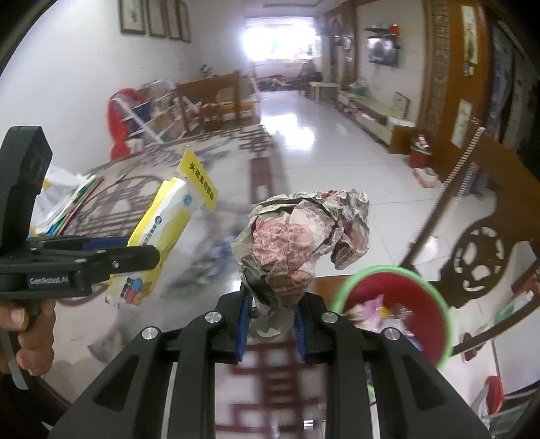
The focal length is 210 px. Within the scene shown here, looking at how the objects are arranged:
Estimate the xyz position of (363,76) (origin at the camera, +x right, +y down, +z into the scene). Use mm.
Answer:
(1612, -2614, 2620)

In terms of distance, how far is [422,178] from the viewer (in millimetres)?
1583

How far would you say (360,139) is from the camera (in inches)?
91.43

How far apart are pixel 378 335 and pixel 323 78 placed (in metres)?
5.224

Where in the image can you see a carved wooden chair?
[479, 250]

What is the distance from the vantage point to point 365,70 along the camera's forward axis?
2482mm

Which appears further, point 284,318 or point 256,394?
point 256,394

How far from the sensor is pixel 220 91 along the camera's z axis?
101.9 centimetres

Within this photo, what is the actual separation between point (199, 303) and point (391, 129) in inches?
100.29

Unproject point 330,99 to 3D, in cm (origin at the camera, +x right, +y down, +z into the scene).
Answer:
(129.7, -276.7, 374.2)

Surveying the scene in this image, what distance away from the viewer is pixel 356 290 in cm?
35.2

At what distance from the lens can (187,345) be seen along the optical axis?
60 mm

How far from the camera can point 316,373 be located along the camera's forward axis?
18.1 cm

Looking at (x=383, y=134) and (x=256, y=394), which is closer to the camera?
(x=256, y=394)

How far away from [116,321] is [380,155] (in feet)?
8.265

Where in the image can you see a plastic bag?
[64,199]

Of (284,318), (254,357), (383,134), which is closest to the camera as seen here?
(284,318)

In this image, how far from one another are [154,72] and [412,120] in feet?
9.423

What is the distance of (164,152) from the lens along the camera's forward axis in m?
0.630
